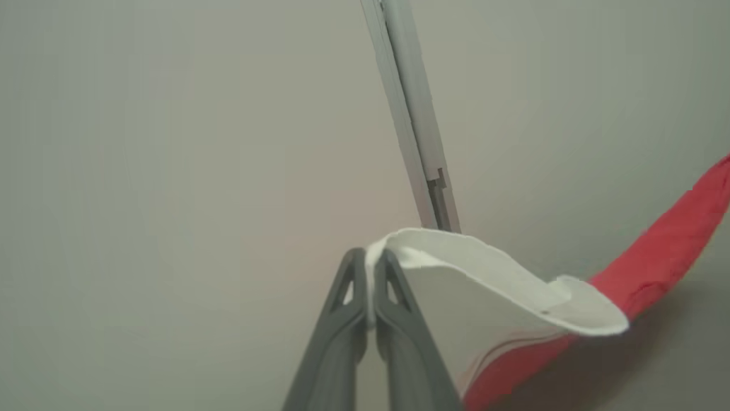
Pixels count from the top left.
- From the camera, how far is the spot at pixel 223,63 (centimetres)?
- Roughly 45.0 cm
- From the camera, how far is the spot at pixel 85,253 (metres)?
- Roughly 0.421 m
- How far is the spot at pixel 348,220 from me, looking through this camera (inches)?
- Roughly 20.7 in
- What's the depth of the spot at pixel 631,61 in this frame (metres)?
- Roughly 0.663 m
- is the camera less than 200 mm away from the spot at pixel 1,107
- No
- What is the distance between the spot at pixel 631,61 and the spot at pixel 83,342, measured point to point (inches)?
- Roughly 40.0 in
